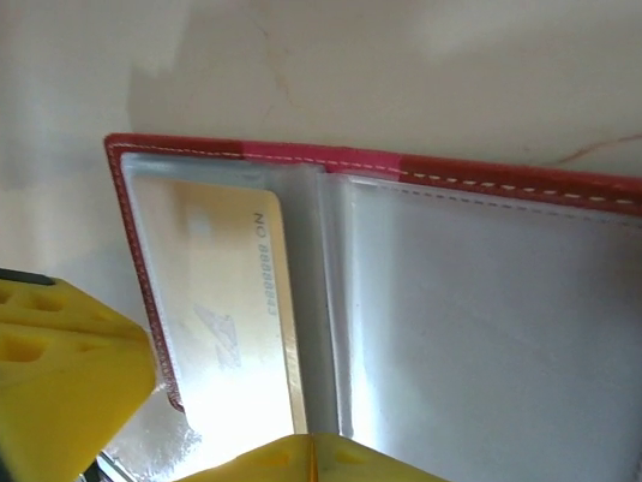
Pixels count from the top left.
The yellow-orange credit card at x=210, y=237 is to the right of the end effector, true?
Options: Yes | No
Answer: No
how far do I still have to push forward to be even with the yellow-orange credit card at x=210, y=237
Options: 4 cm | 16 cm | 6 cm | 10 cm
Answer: 4 cm
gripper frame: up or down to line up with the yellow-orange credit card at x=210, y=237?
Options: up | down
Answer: up
